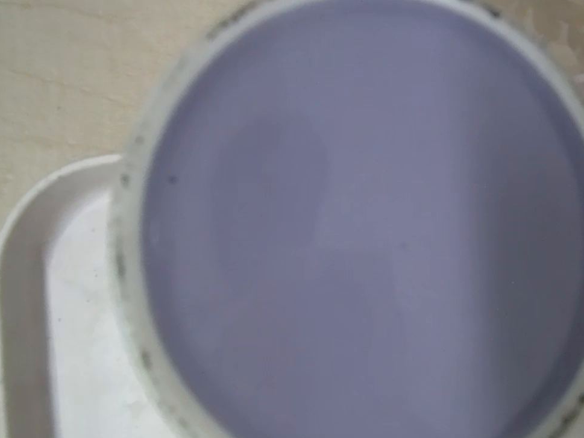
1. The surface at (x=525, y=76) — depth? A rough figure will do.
Its depth is about 6 centimetres.
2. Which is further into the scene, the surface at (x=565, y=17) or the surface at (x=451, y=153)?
I think the surface at (x=565, y=17).
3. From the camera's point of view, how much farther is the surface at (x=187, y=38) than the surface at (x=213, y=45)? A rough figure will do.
11 centimetres, approximately.
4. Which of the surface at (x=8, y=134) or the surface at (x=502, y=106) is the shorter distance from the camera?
The nearer one is the surface at (x=502, y=106).
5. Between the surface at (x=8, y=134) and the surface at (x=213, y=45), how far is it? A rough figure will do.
approx 14 centimetres
